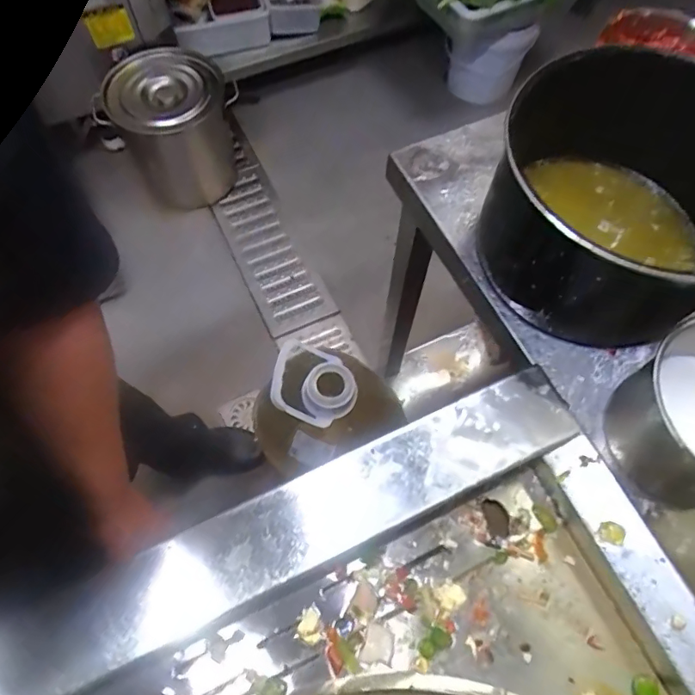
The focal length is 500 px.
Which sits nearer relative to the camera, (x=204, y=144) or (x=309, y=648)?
(x=309, y=648)

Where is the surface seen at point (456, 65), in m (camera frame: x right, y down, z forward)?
(0.368, -0.952, 1.693)

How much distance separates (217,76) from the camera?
1266mm

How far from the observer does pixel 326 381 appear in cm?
77.0

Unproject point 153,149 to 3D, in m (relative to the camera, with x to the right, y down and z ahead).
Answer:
(-0.503, -0.514, 1.299)

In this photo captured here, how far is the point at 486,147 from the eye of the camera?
23.46 inches

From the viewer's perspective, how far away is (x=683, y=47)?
477mm

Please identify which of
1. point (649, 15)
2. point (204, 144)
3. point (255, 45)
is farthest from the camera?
point (255, 45)

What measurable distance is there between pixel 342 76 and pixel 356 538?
1604 millimetres

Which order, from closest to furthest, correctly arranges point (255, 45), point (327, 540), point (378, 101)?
point (327, 540), point (255, 45), point (378, 101)

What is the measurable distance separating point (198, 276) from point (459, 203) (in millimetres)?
969

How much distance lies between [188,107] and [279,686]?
1.254 m

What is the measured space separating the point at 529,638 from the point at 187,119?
1251mm

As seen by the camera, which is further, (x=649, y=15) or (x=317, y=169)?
(x=317, y=169)

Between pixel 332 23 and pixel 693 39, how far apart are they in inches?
49.98

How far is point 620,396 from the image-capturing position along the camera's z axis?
44.4 cm

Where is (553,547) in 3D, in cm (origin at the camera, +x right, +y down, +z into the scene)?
(18.0, 17.5, 43.8)

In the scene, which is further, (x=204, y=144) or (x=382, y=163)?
(x=382, y=163)

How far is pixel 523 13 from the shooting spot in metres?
1.248

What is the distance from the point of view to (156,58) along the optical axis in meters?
1.246

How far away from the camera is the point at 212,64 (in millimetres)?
1260

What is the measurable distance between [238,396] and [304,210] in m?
0.810

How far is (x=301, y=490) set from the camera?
1.323ft
